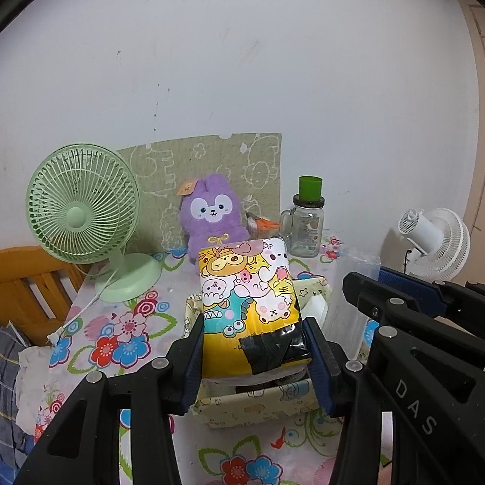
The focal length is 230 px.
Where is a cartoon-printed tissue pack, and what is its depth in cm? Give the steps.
Pixel: (253, 325)
Endpoints: (203, 314), (296, 301)
Span in pixels = √((296 - 203)² + (314 - 301)²) = 94 px
True span ≈ 4.4 cm
Depth = focal length · true span / span in pixels = 230 · 4.4 / 94 = 10.8 cm
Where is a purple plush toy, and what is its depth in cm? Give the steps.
Pixel: (209, 213)
Endpoints: (182, 226), (239, 202)
Span in pixels = √((239 - 182)² + (226 - 202)²) = 62 px
True span ≈ 13.6 cm
Depth = focal length · true span / span in pixels = 230 · 13.6 / 62 = 50.5 cm
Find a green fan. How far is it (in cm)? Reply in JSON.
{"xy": [83, 199], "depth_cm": 26.2}
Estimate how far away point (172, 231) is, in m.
0.56
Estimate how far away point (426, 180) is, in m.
0.69
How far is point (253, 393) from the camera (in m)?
0.18
